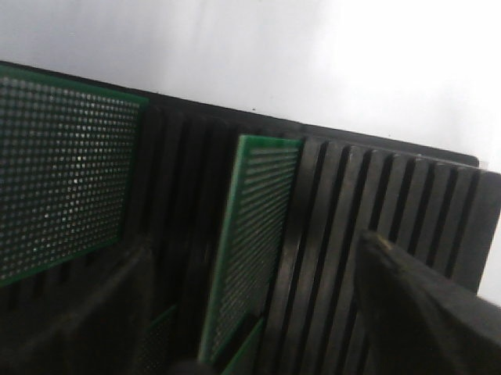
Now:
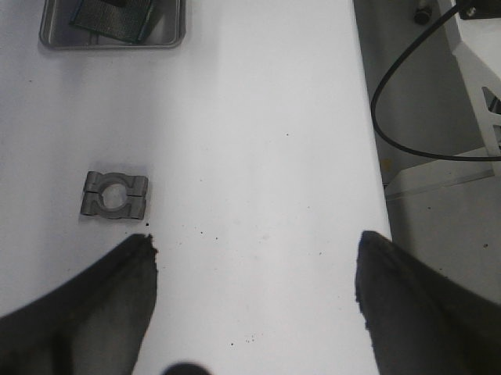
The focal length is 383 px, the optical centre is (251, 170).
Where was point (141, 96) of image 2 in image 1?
out of view
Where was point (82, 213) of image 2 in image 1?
out of view
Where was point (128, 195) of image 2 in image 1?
out of view
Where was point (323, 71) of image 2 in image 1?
out of view
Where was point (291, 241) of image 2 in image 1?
out of view
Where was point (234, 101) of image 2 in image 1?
out of view
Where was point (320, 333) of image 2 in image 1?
out of view
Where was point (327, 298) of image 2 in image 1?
out of view
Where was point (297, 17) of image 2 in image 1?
out of view
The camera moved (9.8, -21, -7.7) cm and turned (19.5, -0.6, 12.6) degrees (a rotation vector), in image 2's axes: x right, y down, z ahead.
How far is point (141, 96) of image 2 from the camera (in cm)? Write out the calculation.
Match in image 1: out of view, so can't triangulate
Estimated depth ≈ 37.9 cm
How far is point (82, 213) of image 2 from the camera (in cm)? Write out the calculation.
Match in image 1: out of view, so can't triangulate
Estimated depth ≈ 33.0 cm
